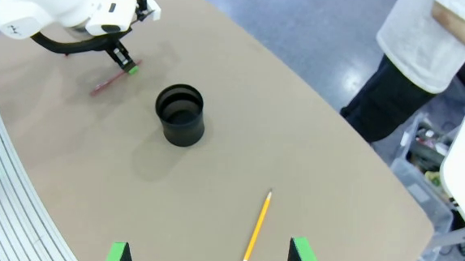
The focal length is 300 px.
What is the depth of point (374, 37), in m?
1.827
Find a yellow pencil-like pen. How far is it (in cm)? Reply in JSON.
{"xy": [256, 230], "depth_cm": 51.5}
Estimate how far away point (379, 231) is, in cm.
51.1
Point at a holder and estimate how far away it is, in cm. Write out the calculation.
Pixel: (180, 114)
Endpoints: (178, 83), (181, 146)
Apparent size = sqrt((181 - 178)**2 + (146 - 83)**2) = 63 px
Real size ~ 11.9 cm
Depth = focal length * real size / apparent size = 300 * 11.9 / 63 = 56.7 cm
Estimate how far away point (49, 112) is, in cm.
60.5
